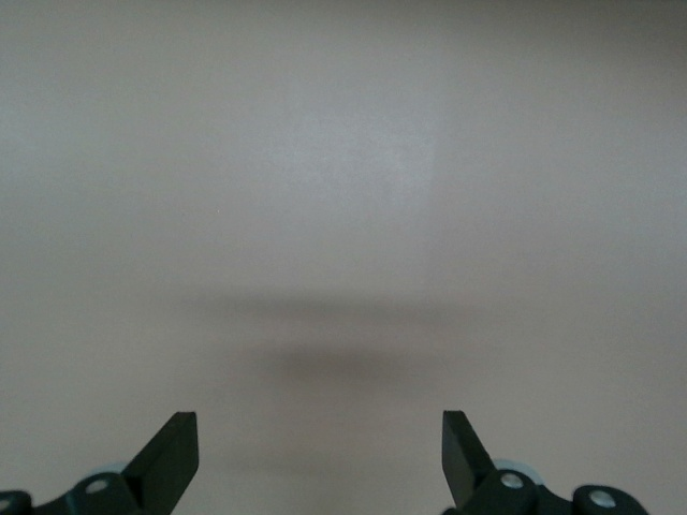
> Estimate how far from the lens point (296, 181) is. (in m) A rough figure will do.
roughly 0.53 meters
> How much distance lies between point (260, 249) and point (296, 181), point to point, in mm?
roughly 99 millimeters
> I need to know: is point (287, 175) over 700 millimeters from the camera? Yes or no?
no
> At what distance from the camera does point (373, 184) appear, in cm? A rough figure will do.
roughly 53 centimeters
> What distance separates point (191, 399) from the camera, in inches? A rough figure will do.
roughly 22 inches
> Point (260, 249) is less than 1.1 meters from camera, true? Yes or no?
yes
